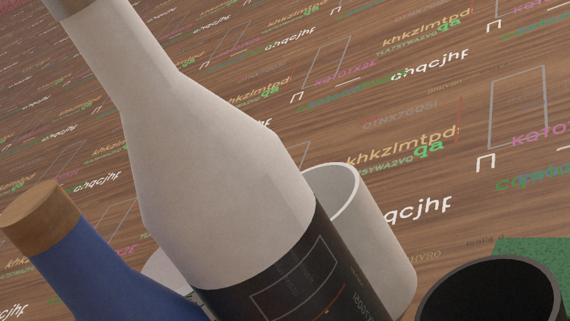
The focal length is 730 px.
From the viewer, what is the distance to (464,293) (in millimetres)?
378

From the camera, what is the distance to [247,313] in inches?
13.39

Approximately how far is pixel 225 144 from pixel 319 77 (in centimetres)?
58.4

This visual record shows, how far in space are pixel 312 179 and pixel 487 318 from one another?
17.2 cm

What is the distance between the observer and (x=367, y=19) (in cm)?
96.6

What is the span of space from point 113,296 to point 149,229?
0.113ft

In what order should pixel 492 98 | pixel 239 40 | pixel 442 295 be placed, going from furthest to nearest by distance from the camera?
pixel 239 40, pixel 492 98, pixel 442 295

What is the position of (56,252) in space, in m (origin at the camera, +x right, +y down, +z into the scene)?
(-0.095, 0.038, 0.303)

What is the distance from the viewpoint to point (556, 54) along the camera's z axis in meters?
0.653

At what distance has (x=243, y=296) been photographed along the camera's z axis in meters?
0.335

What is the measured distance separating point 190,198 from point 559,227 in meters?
0.275

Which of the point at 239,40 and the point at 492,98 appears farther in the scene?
the point at 239,40

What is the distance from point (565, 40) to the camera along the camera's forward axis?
66.5 cm

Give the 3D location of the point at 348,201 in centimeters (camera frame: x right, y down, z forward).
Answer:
(3.9, 2.5, 45.4)

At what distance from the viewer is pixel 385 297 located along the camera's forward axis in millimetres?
477

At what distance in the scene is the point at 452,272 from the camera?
1.232 feet

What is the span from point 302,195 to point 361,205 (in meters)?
0.126

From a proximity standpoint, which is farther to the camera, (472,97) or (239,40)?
(239,40)

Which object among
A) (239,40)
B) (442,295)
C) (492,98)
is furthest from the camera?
(239,40)

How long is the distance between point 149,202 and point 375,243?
189mm

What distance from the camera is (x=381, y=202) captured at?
0.604 m

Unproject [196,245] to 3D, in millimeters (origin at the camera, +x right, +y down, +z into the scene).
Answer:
(-39, 38, 322)

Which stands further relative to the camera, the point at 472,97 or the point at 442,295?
the point at 472,97
